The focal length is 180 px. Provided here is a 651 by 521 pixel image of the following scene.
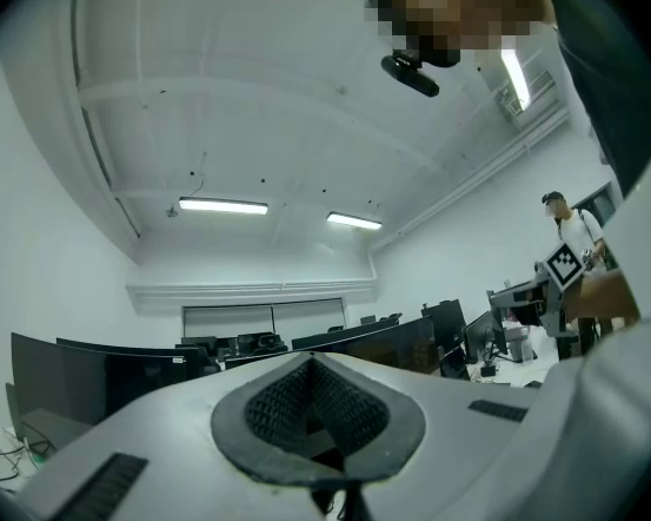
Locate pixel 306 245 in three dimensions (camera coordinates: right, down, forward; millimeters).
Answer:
(-443, -350, 4157)

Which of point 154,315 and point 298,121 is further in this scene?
point 154,315

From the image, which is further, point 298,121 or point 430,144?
point 430,144

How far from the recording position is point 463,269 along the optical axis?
2.933 metres

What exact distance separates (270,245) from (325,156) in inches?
85.18

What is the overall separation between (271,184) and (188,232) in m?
2.022

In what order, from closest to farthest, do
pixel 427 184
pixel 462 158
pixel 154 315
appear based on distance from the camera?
pixel 154 315 < pixel 462 158 < pixel 427 184

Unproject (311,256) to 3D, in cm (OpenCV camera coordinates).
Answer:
(-32.8, -9.8, 411.7)

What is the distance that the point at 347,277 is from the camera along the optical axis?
436.4 centimetres

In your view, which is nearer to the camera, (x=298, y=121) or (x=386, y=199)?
(x=298, y=121)

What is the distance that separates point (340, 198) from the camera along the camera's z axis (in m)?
3.334

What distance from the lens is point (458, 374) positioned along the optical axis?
0.670 metres

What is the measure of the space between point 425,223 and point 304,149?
294.5cm

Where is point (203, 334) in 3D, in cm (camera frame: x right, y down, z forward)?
(-235.1, 141.9, 282.3)

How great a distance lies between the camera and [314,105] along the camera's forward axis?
5.294 ft

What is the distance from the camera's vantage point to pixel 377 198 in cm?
352.9

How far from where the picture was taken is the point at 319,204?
3.213 metres

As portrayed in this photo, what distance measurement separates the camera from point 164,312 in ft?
8.107

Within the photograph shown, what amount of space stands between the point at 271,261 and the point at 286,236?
71.7 centimetres

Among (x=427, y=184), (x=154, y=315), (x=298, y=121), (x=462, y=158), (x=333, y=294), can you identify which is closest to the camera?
(x=298, y=121)

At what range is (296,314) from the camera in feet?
12.758

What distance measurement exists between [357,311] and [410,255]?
1922mm

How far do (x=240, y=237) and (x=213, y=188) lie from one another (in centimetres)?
130.4
